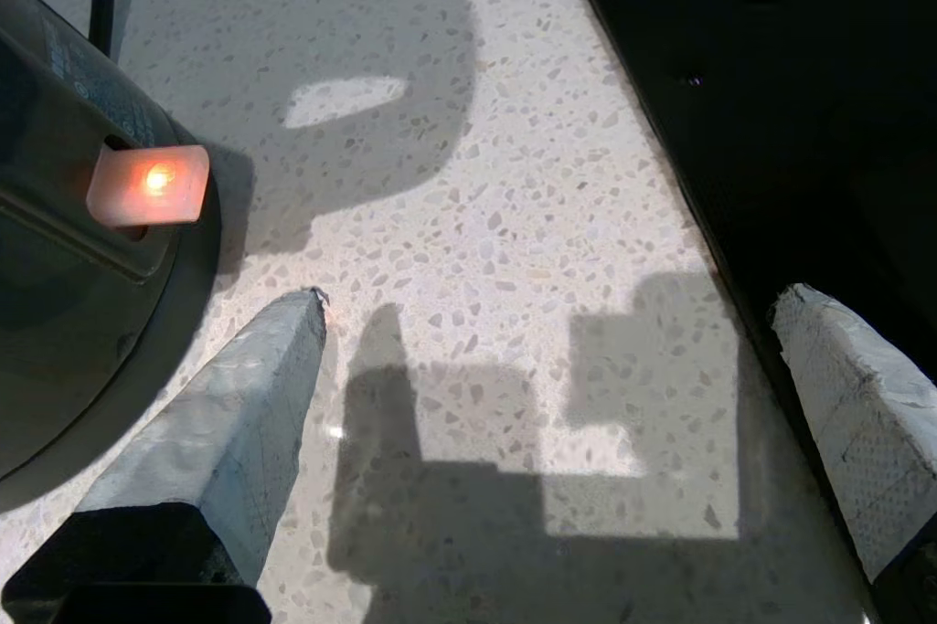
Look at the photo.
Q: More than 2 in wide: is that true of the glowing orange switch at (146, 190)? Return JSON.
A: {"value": false}
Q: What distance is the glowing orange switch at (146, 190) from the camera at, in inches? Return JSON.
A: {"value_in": 5}
